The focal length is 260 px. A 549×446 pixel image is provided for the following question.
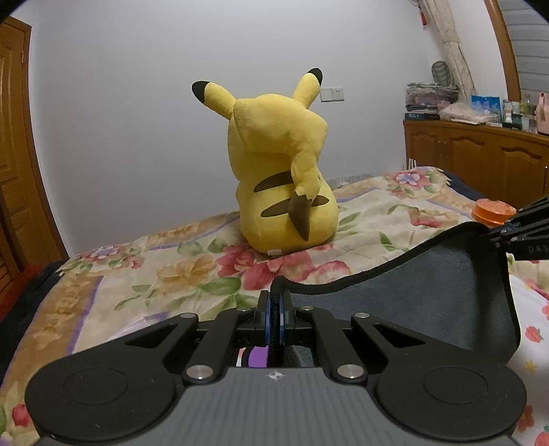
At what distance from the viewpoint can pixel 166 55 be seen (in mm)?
1097

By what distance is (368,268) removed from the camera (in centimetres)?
46.8

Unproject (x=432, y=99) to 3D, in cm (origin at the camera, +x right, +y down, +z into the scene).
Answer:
(105.1, -93.9, 130.9)

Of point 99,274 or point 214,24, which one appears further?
point 214,24

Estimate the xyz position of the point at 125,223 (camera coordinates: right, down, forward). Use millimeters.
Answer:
(-967, -88, 1414)

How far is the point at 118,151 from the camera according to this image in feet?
4.074

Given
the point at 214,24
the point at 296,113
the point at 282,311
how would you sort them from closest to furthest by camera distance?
the point at 282,311, the point at 296,113, the point at 214,24

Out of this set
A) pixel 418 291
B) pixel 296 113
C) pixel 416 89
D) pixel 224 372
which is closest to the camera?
pixel 224 372

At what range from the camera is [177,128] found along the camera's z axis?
4.261 ft

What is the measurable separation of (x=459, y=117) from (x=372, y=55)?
0.747 metres

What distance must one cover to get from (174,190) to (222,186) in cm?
29.8

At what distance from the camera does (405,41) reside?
1351mm

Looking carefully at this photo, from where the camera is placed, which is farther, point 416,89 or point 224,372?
point 416,89

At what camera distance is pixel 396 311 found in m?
0.203

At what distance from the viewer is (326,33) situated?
1258 millimetres

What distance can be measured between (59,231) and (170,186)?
90.3cm

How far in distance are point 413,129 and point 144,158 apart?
5.987 ft

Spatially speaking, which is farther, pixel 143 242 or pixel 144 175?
pixel 144 175

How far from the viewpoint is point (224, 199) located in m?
1.525

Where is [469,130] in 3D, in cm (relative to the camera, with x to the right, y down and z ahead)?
(110.9, -61.8, 106.3)

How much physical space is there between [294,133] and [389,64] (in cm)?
163.1

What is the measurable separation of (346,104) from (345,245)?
133.2cm

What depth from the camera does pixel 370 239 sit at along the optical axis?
22.08 inches
